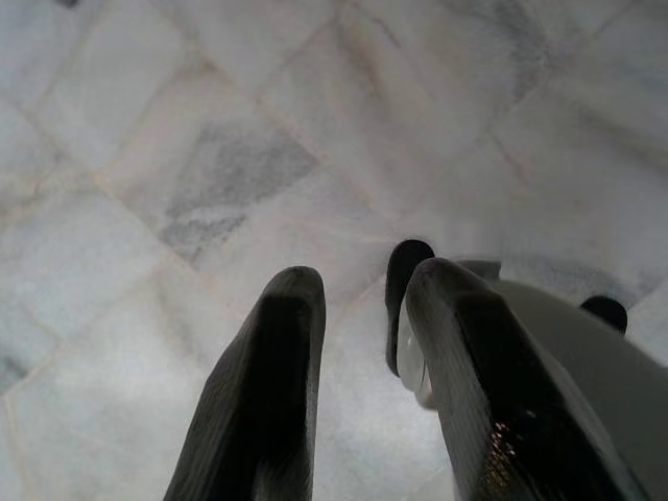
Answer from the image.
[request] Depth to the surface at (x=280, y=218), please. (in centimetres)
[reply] 64.9 centimetres, roughly.
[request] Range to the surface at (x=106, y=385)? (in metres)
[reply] Around 0.681 metres.
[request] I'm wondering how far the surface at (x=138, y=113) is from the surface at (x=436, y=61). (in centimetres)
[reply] I'd say 46.3 centimetres.
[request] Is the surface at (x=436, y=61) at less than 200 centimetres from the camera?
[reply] Yep
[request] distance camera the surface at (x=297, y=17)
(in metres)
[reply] That's 0.643 metres.
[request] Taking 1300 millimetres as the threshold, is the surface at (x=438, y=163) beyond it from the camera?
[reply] Nope
